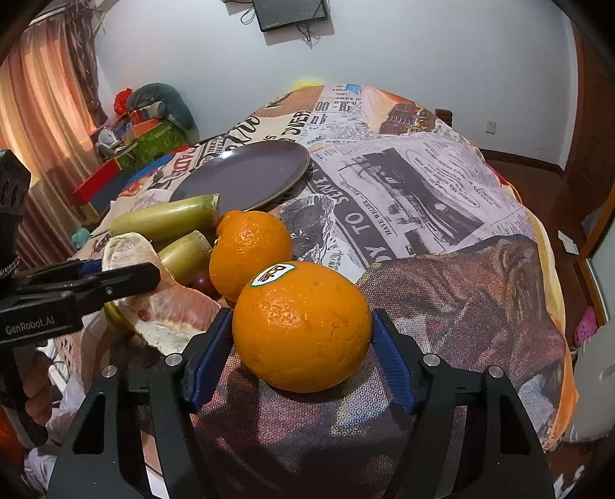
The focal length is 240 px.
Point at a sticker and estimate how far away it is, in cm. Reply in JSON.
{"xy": [276, 271], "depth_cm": 10.5}
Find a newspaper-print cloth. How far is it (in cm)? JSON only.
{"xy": [398, 203], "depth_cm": 20.9}
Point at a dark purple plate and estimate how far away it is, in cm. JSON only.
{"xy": [248, 175], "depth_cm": 30.4}
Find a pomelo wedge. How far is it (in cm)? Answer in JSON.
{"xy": [167, 316], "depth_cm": 12.8}
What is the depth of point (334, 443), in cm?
8.6
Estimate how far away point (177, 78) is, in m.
1.19
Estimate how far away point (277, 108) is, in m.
0.54
